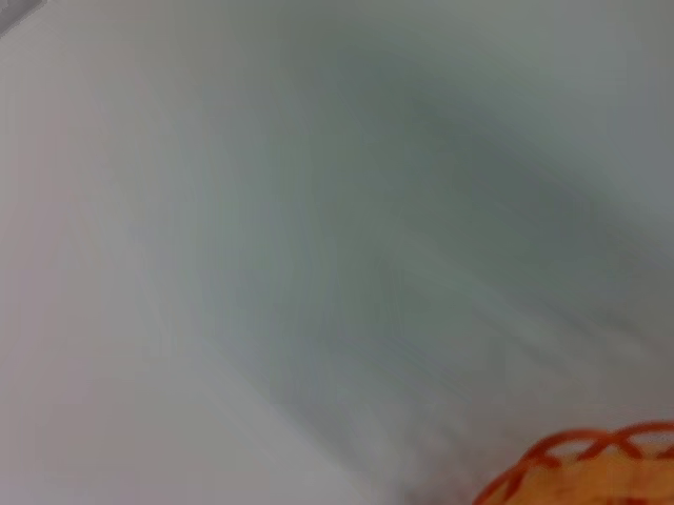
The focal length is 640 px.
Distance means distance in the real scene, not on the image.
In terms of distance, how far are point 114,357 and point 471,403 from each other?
5.56 inches

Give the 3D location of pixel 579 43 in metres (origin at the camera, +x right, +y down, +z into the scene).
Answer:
(0.120, -0.102, 0.312)

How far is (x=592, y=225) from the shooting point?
27.9cm

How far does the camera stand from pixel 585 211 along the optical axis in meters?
0.281

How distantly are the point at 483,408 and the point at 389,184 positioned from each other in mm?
103

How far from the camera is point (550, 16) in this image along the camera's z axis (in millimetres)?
317

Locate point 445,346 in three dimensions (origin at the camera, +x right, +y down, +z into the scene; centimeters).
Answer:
(4.7, 3.7, 25.9)

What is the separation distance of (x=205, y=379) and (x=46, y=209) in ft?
0.333

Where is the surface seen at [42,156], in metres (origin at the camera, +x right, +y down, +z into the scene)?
(-0.126, -0.044, 0.284)

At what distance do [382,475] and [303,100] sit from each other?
16.7 cm

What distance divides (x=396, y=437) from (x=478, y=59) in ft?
0.590

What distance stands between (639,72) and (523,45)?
56 mm

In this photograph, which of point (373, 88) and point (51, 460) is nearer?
point (51, 460)

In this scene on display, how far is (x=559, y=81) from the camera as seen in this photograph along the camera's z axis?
0.998 feet

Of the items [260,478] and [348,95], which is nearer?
[260,478]

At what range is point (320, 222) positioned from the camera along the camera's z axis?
0.908 feet

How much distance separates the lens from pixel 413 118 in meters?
0.296

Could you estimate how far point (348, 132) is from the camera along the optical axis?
292mm

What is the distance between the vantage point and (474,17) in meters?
0.315

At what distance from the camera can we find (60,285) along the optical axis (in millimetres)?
264
